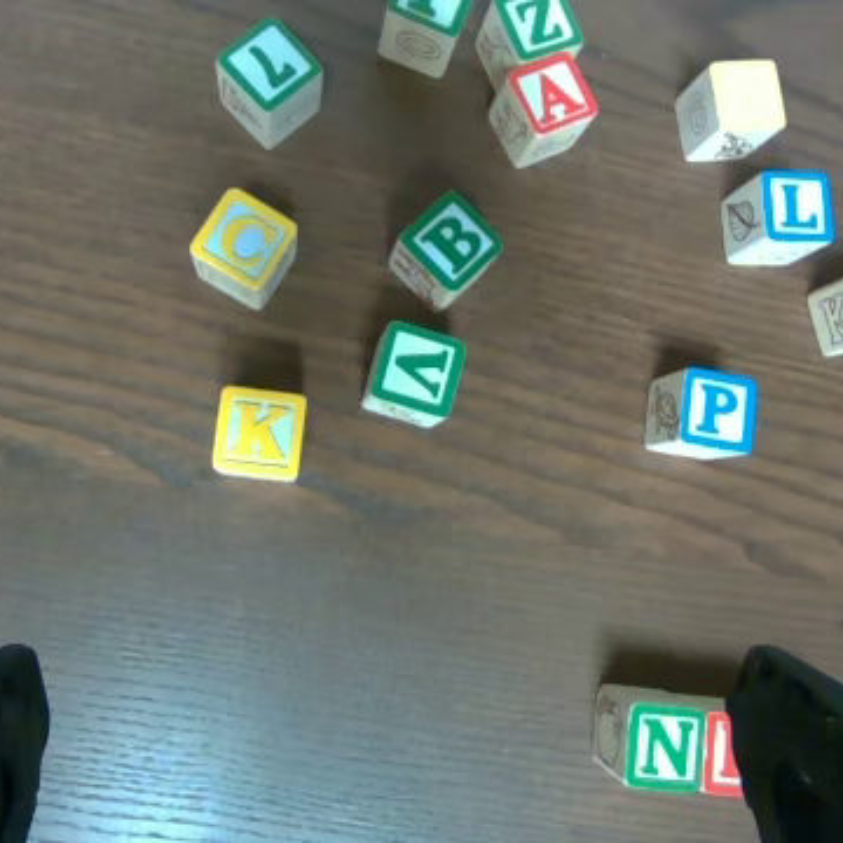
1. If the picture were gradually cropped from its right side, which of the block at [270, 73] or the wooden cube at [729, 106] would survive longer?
the block
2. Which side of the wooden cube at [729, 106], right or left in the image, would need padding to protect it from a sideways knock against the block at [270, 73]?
left
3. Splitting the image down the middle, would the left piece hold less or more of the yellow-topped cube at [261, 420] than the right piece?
more
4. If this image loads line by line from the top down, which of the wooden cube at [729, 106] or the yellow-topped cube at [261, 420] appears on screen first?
the wooden cube
